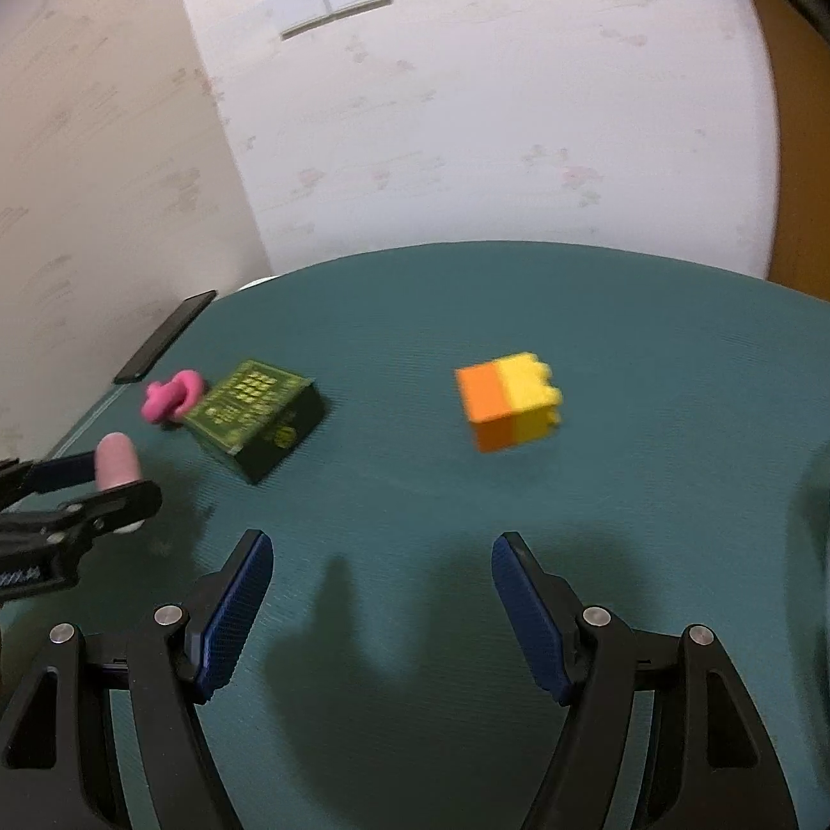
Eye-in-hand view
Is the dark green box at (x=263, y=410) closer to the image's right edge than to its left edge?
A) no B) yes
A) no
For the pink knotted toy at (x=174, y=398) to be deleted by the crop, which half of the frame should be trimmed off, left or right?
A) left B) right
A) left
